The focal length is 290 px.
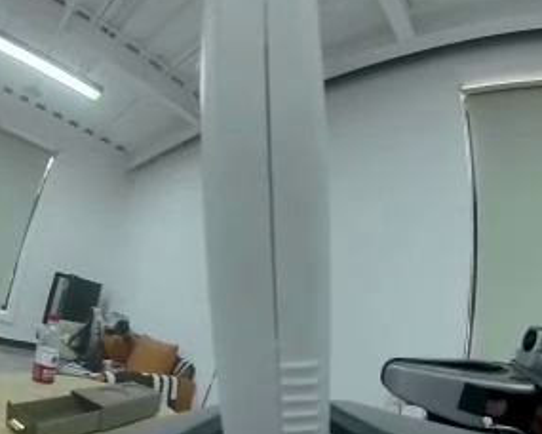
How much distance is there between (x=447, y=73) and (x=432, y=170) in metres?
0.734

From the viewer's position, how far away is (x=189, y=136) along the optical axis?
303.5 cm

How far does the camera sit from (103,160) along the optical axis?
3947mm

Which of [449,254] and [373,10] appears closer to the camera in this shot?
[449,254]

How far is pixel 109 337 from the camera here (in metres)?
2.055

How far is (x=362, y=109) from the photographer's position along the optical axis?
6.311ft

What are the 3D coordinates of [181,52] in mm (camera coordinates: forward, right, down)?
(2275, -739, -1381)

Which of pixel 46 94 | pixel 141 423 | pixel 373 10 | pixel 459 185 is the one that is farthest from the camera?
pixel 46 94

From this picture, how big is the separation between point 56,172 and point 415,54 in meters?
4.220

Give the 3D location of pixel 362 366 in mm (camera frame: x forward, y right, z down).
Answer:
(1293, 462, 748)

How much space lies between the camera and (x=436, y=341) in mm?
1141

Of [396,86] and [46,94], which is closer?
[396,86]

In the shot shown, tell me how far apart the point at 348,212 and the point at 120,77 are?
99.96 inches

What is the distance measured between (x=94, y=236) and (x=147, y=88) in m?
2.366

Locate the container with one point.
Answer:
(71,414)

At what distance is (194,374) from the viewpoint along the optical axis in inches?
72.78

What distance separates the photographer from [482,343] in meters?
1.044

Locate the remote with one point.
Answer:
(261, 252)

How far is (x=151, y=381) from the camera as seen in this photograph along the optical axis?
153.1 centimetres
